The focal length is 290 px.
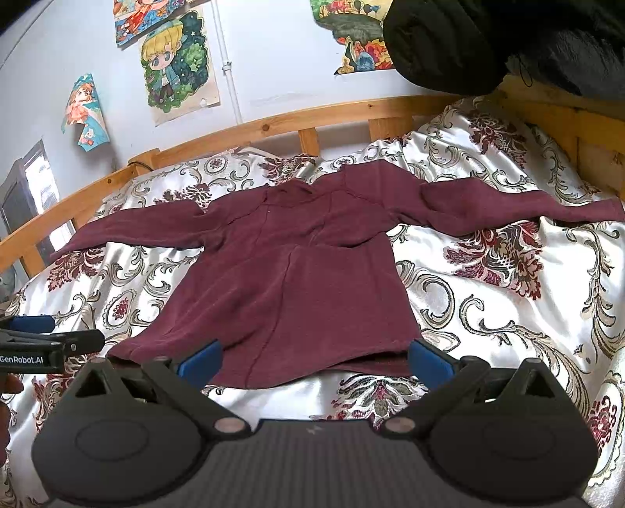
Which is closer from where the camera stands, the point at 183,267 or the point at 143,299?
the point at 143,299

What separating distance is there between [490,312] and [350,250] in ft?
0.646

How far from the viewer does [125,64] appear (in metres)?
0.630

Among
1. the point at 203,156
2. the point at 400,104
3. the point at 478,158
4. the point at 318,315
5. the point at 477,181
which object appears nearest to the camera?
the point at 318,315

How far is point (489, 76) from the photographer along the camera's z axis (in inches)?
14.33

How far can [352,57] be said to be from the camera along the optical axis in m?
0.626

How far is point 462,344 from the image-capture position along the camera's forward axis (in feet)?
0.754

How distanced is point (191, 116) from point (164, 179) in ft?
0.927

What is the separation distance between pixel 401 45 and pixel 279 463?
603 millimetres

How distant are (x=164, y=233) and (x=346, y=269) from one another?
0.392 metres

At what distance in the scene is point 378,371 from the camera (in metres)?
0.206

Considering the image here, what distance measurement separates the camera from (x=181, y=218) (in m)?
0.542

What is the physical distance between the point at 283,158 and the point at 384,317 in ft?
2.054

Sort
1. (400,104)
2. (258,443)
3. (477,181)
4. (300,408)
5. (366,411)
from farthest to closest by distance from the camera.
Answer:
(400,104) > (477,181) > (300,408) > (366,411) > (258,443)

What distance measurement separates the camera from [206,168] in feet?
2.218

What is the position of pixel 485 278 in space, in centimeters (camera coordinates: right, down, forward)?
(19.5, 0.6, 29.5)

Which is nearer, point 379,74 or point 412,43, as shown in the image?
point 412,43

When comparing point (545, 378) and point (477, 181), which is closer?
point (545, 378)

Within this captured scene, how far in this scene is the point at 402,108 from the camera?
0.632 meters

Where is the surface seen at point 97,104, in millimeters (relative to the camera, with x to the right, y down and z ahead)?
(-781, -599, 676)

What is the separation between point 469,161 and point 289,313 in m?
0.403

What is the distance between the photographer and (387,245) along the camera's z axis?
388 mm

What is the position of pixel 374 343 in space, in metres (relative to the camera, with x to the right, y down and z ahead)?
(0.049, 0.060, 0.238)
